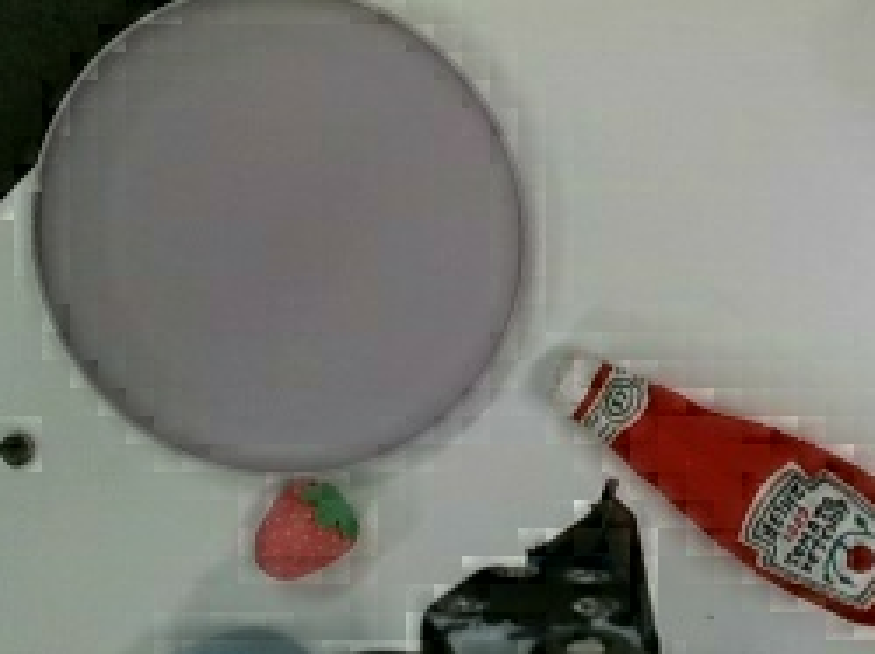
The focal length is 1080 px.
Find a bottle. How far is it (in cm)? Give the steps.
Location: (785, 501)
Endpoints: (717, 539), (773, 426)
Size in pixels = sqrt((773 - 717)^2 + (539 - 426)^2) = 126 px
Real size ≈ 6.2 cm
Depth = focal length * real size / size in pixels = 1080 * 6.2 / 126 = 53.1 cm
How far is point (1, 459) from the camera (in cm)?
54.9
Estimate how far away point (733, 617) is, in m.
0.555
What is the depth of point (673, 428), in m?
0.531
